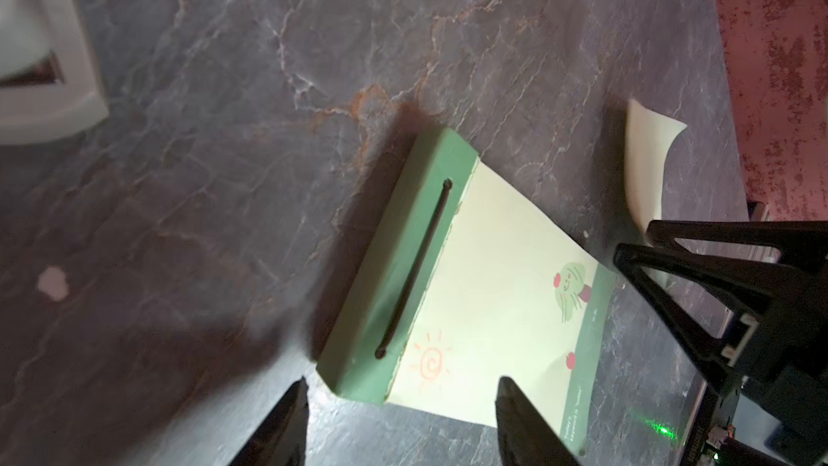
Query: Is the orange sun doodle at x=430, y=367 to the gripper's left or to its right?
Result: right
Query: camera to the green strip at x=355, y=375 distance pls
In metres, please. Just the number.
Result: 0.104
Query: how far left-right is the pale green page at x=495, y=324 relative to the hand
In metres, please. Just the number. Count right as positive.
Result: +0.039
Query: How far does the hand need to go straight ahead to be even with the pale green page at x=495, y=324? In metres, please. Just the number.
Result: 0.041
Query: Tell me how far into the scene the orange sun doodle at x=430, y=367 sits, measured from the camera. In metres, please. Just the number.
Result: 0.123
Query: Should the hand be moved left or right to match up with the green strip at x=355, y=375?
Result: left
